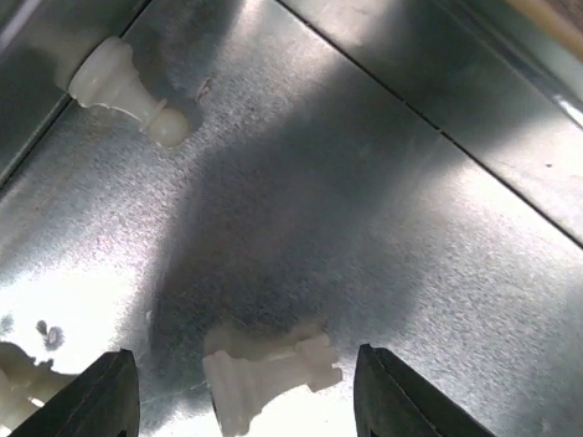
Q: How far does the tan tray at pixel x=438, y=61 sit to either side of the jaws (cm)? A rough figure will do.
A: My estimate is 3 cm to the right.
